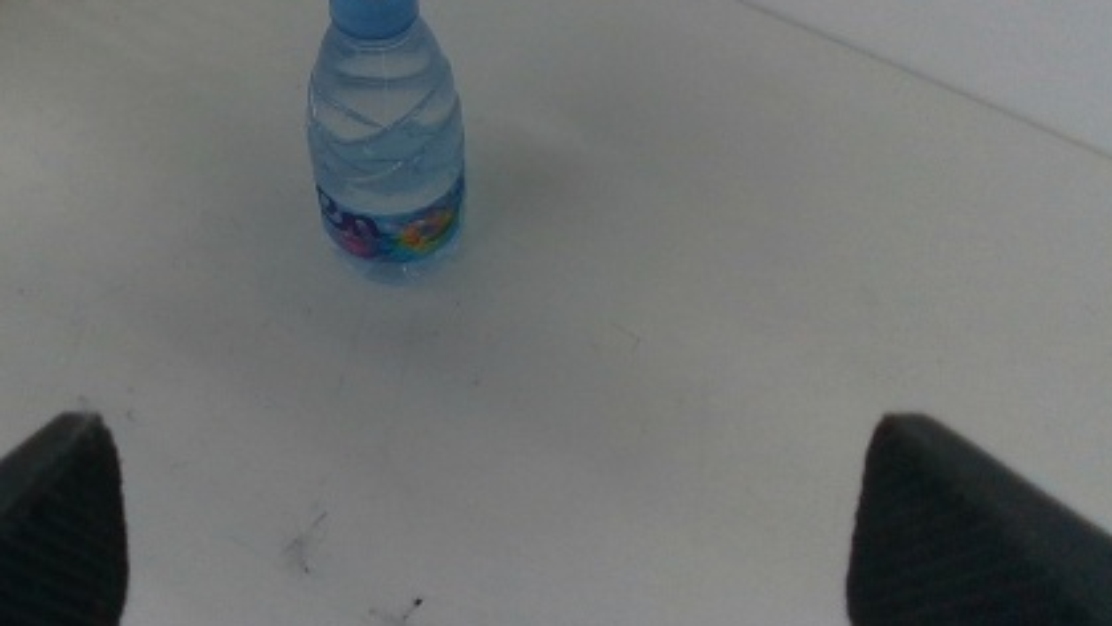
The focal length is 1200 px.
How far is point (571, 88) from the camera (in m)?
0.611
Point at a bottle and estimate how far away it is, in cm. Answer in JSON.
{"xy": [386, 133], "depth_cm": 45.6}
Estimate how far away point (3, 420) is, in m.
0.502
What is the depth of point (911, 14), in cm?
58.9
